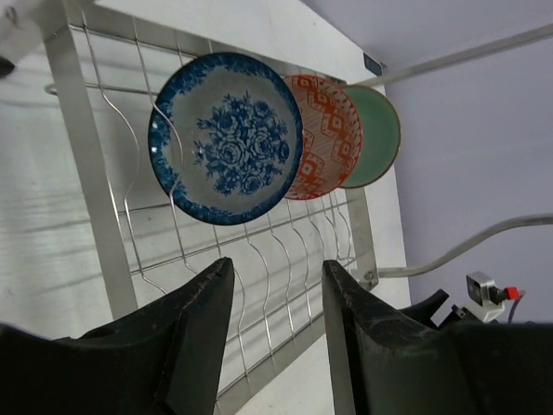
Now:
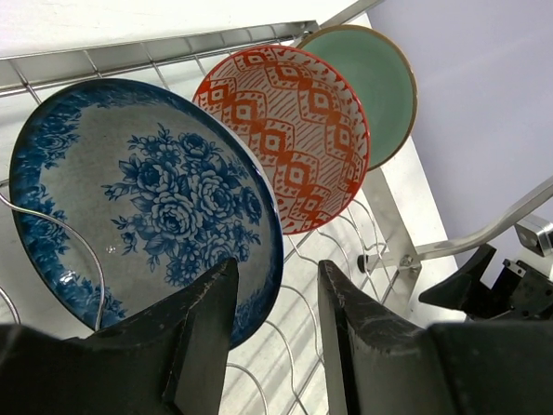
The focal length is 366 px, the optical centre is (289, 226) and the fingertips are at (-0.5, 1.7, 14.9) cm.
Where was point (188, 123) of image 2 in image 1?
[263, 93]
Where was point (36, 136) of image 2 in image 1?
[186, 72]
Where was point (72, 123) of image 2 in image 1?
[205, 72]
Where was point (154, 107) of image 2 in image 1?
[253, 77]
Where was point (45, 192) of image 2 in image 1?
[171, 106]
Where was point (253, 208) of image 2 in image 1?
[283, 154]
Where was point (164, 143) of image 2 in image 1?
[243, 104]
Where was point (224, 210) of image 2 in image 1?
[264, 154]
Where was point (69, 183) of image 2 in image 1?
[183, 108]
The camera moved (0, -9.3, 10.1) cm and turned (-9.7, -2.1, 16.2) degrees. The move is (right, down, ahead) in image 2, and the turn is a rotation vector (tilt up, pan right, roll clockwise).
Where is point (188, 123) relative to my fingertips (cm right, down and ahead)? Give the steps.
Same point in image 1: (263, 93)
Lens distortion: small
Corrected for the turn = (263, 93) rotated by (9.7, 2.1, -16.2) degrees = (227, 31)
Parallax in y = 31 - 123 = -92 px
Pixels from centre = 31 - 226 = -195 px
Depth = (focal length · move down - pixels from centre · move ahead) / parallax = (366 · (-9.3) - (-195) · 10.1) / (-92) = (-3403.8 - (-1969.5)) / (-92) = -1434.3 / (-92) = 15.6 cm
Right of the camera = (x - centre x) · depth / focal length = (188 - 289) · 15.6 / 366 = -4.3 cm
Down from the camera = (y - centre y) · depth / focal length = (123 - 226) · 15.6 / 366 = -4.4 cm
Offset = (right, down, depth) - fingertips = (-4.3, -4.4, 15.6) - (-0.5, 1.7, 14.9) = (-3.8, -6.1, 0.7) cm
Between the fingers? no
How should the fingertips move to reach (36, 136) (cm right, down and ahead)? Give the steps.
Same point in image 1: (186, 72)
Lens distortion: small
Corrected for the turn = (186, 72) rotated by (9.7, 2.1, -16.2) degrees = (142, 33)
Parallax in x = 142 - 36 = 106 px
Pixels from centre = 142 - 289 = -147 px
Depth = (focal length · move right - pixels from centre · move ahead) / parallax = (366 · 0 - (-147) · 10.1) / 106 = (0 - (-1484.7)) / 106 = 1484.7 / 106 = 14.0 cm
Right of the camera = (x - centre x) · depth / focal length = (36 - 289) · 14.0 / 366 = -9.7 cm
Down from the camera = (y - centre y) · depth / focal length = (136 - 226) · 14.0 / 366 = -3.4 cm
Offset = (right, down, depth) - fingertips = (-9.7, -3.4, 14.0) - (-0.5, 1.7, 14.9) = (-9.2, -5.1, -0.9) cm
Between the fingers? no
